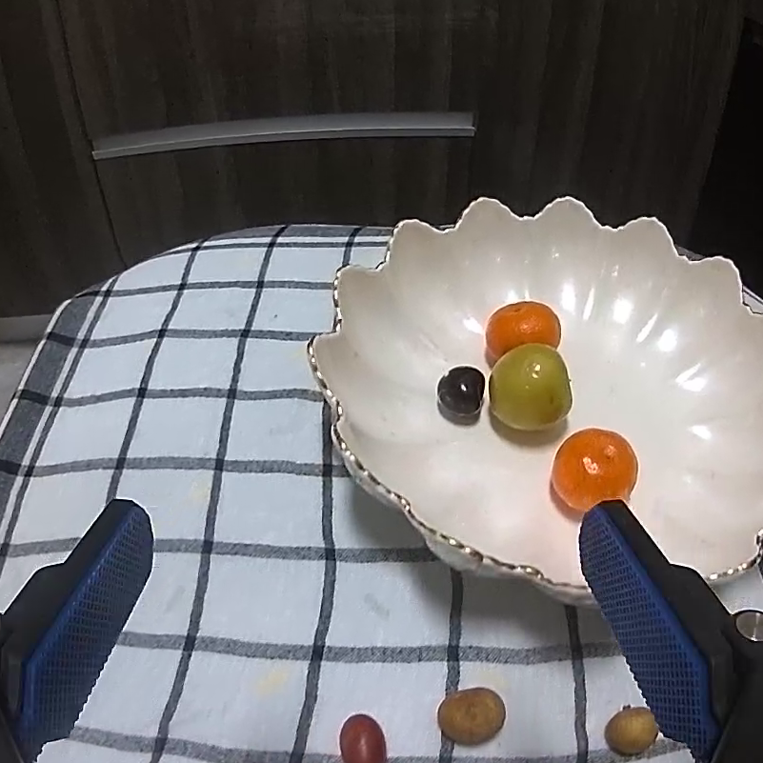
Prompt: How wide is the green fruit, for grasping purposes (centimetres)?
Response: 4.4

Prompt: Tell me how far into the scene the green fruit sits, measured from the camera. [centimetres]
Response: 29.8

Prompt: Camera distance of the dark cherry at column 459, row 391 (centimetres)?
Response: 32.1

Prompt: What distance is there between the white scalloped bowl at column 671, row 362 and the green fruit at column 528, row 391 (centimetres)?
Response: 12.7

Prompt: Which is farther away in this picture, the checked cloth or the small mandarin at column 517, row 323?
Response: small mandarin

